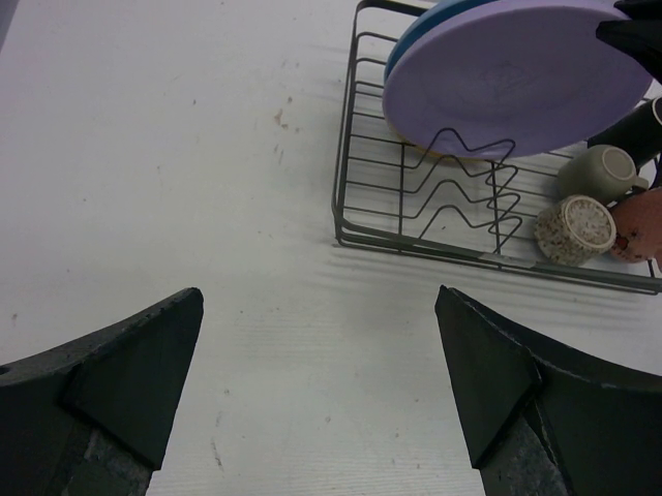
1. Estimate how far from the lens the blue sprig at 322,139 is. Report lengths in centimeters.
no blue sprig in view
2. What's the z-distance of the spot at pixel 544,20 from the camera? Report lengths in centimeters.
25.7
3. What's the camera depth reading for the spot at pixel 44,177? Report lengths in centimeters.
38.8
4. From the camera's point of view, is the purple plate at 517,78 more than 50 centimeters away? (yes/no)
no
5. How far would I have to move to get from the spot at pixel 289,369 to the beige speckled cup at 574,228 in a straight line? Report lengths in centimeters.
31.4
6. What's the camera's distance to the pink cup? Report lengths in centimeters.
41.1
